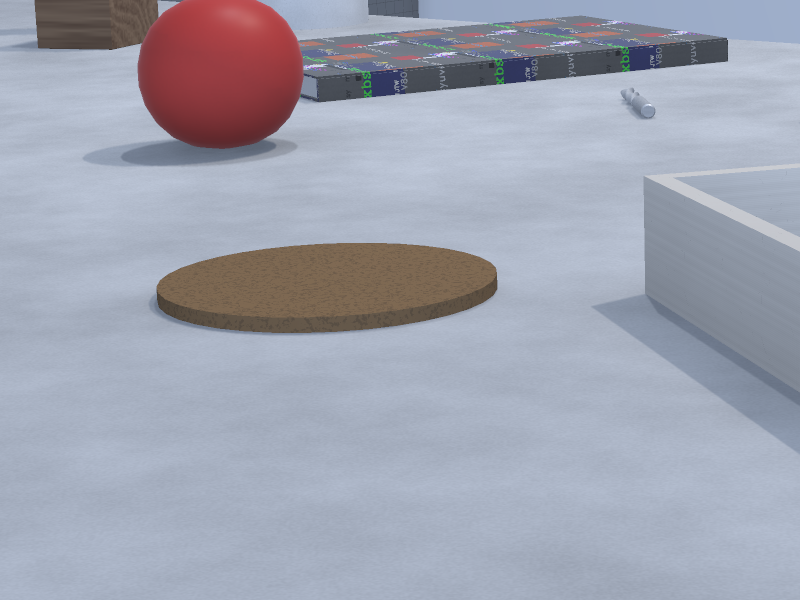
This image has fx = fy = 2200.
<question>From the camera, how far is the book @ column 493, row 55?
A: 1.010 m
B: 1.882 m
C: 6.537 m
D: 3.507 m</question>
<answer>A</answer>
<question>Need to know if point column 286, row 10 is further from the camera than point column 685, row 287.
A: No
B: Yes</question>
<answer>B</answer>
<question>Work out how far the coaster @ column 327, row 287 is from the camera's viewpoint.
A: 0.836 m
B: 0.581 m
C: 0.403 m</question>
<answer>B</answer>
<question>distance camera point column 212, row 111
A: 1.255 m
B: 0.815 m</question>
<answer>B</answer>
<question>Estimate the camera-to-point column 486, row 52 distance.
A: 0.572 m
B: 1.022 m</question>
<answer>B</answer>
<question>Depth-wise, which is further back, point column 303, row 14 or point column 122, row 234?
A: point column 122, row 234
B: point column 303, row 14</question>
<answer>B</answer>
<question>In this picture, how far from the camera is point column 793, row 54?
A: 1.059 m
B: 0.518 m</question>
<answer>A</answer>
